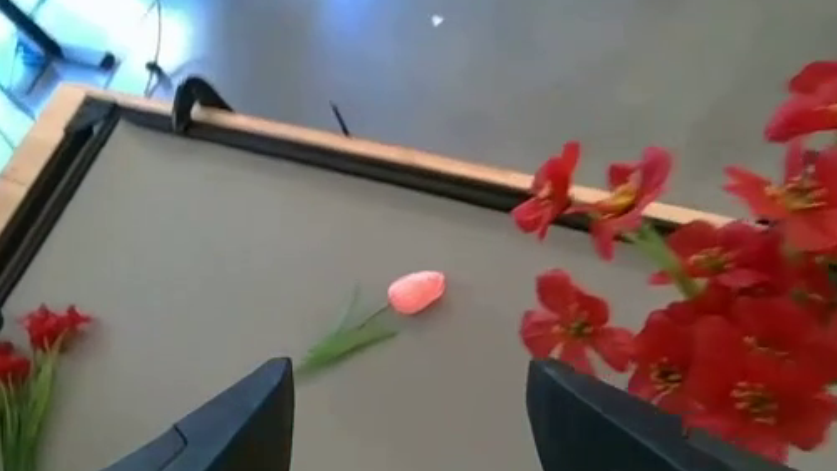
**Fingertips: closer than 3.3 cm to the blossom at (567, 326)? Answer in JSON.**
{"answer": false}

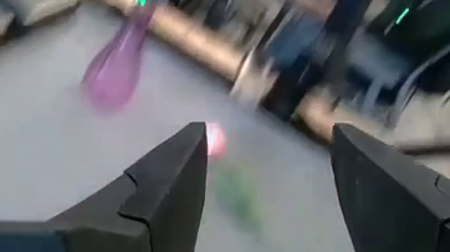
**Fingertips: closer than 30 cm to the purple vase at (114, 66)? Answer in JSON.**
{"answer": false}

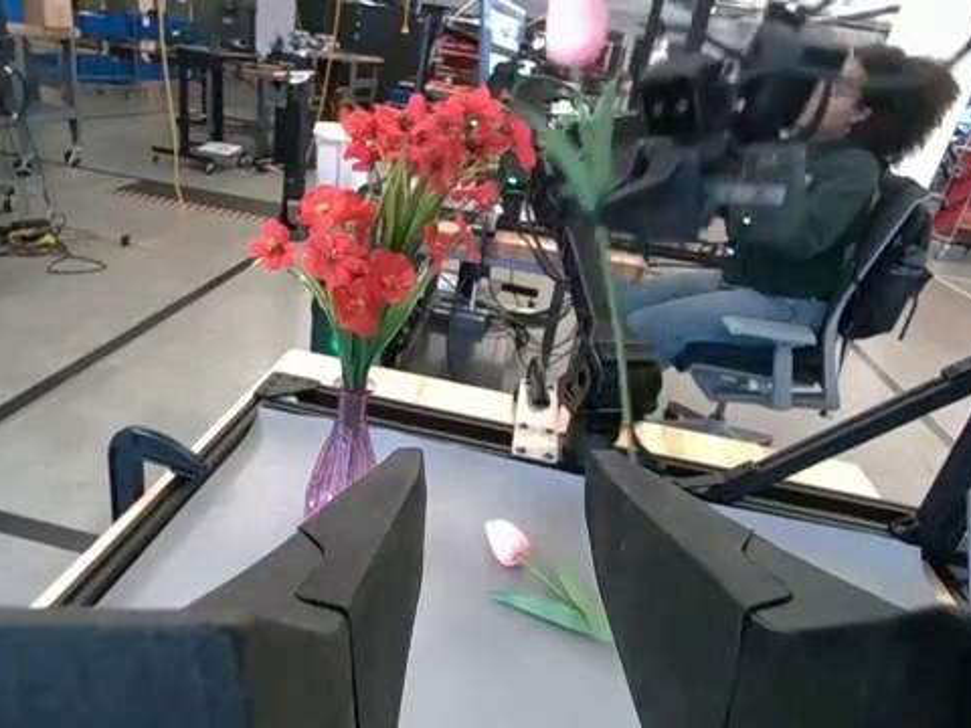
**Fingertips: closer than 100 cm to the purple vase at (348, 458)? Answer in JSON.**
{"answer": true}

